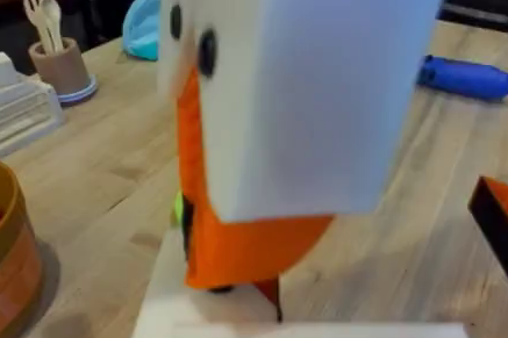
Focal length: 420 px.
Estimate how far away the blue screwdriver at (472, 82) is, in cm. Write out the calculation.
Physical span ≈ 4.6 cm
Endpoints: (470, 97), (475, 64)
Span in pixels = sqrt((475 - 470)^2 + (97 - 64)^2) = 33 px
Depth = focal length * physical span / span in pixels = 420 * 4.6 / 33 = 58.5 cm
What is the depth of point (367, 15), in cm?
7.4
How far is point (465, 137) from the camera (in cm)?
52.8
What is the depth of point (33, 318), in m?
0.320
